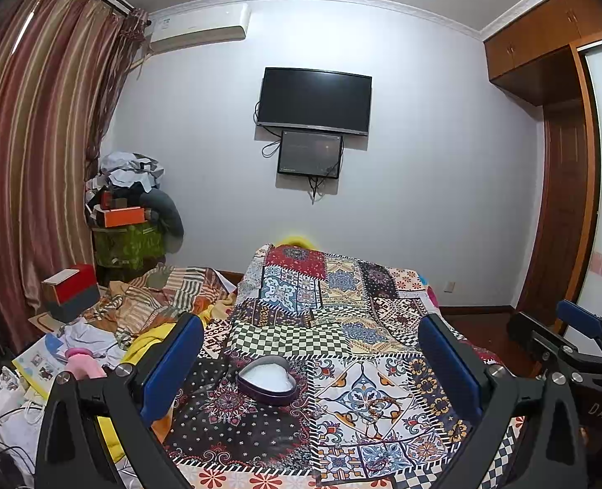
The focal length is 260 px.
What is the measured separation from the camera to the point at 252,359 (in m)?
0.460

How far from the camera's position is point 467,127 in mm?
1499

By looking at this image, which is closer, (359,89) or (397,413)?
(397,413)

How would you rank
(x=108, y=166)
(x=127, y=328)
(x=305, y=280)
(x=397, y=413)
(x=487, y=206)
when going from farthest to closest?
1. (x=487, y=206)
2. (x=108, y=166)
3. (x=305, y=280)
4. (x=127, y=328)
5. (x=397, y=413)

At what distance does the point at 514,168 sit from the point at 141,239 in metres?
2.925

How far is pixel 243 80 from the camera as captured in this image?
151.5cm

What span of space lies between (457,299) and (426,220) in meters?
0.781

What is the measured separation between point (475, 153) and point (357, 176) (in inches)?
39.39

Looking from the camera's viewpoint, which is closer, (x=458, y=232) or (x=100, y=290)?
(x=100, y=290)

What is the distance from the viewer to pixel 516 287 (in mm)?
1775

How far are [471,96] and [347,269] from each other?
1.764 m

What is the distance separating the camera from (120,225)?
4.232ft

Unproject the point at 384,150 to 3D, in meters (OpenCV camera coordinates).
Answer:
(0.568, -0.641, 1.594)

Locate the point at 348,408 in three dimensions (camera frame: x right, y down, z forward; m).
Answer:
(0.078, 0.276, 0.361)

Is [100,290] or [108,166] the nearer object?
[100,290]

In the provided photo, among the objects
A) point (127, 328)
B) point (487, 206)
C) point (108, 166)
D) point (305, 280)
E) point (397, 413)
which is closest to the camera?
point (397, 413)

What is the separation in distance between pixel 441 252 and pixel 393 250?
1.330 ft

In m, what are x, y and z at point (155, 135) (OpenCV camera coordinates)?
(-1.143, -0.840, 1.622)

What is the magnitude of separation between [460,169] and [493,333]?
4.382ft

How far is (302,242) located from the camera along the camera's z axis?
1.781 meters

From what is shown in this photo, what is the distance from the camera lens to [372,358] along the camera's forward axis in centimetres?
46.8

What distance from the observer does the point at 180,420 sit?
301 millimetres

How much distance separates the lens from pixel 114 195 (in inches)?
51.54
